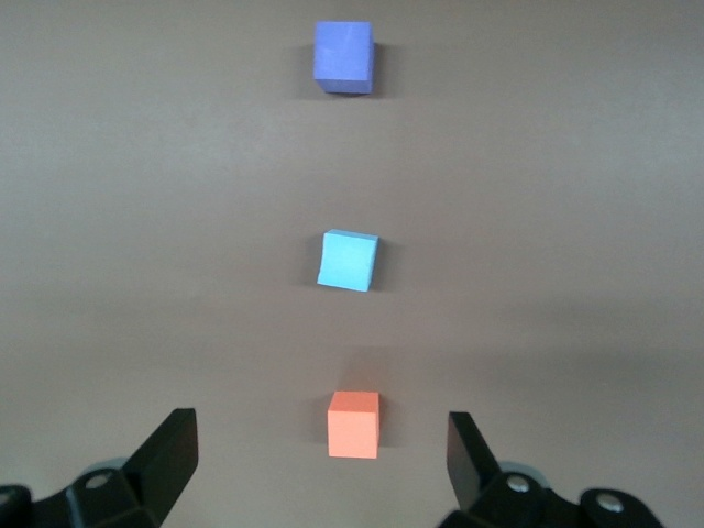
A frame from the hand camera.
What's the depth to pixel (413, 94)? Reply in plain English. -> Looks like 0.518m.
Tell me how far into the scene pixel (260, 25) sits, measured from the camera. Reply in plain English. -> Somewhere near 0.523m.
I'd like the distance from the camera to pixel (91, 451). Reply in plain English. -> Roughly 0.651m from the viewpoint.
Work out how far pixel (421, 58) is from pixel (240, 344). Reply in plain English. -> They're about 0.442m apart.
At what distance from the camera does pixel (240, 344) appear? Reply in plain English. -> Maybe 0.596m.
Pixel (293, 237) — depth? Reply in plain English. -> Depth: 0.563m.
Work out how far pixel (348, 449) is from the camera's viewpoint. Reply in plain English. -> 0.541m or so.
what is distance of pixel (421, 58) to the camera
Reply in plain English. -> Estimated at 0.510m.
